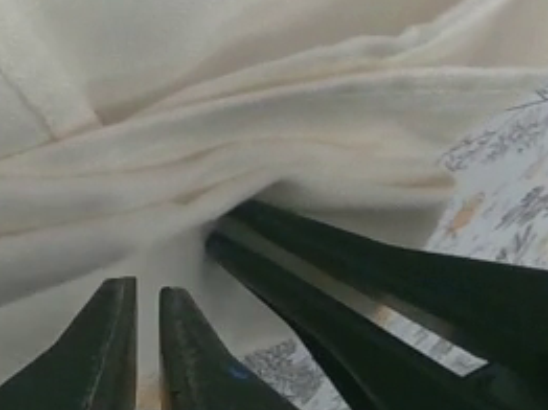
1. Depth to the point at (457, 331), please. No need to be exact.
16 cm
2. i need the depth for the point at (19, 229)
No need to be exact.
15 cm
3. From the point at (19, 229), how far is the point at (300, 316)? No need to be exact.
6 cm
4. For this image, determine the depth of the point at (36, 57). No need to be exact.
13 cm
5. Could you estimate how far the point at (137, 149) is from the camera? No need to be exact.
16 cm
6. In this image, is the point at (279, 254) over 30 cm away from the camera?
no
